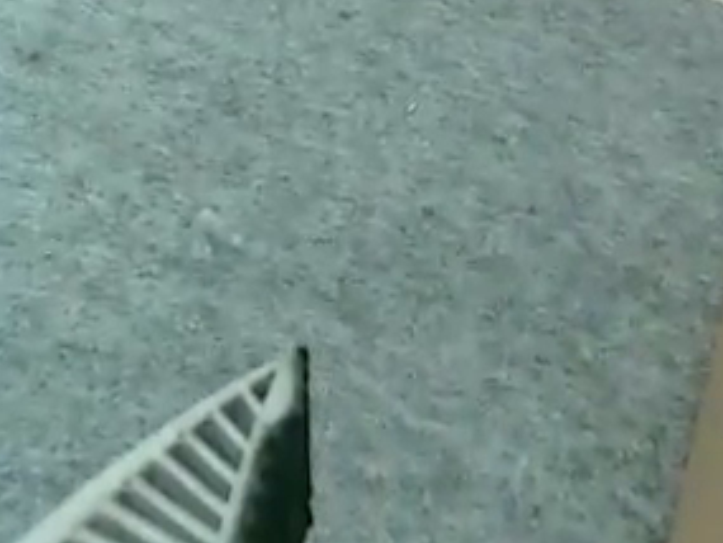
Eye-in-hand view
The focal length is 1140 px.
What's the camera depth reading for the spot at pixel [201, 295]?
Options: 11.9 inches | 53.5 inches | 19.7 inches | 32.5 inches
11.9 inches
How far back from the lens is the spot at pixel [112, 74]?
Options: 7.0 inches | 13.9 inches
13.9 inches
Give me the range from the camera to the spot at pixel [8, 465].
Options: 2.4 inches | 21.3 inches | 10.2 inches | 4.9 inches
10.2 inches
The spot at pixel [232, 432]: less than 10 inches from camera?
Options: No | Yes
Yes
The spot at pixel [112, 74] is how far from the spot at pixel [719, 351]?
Options: 17.3 inches | 7.8 inches
7.8 inches
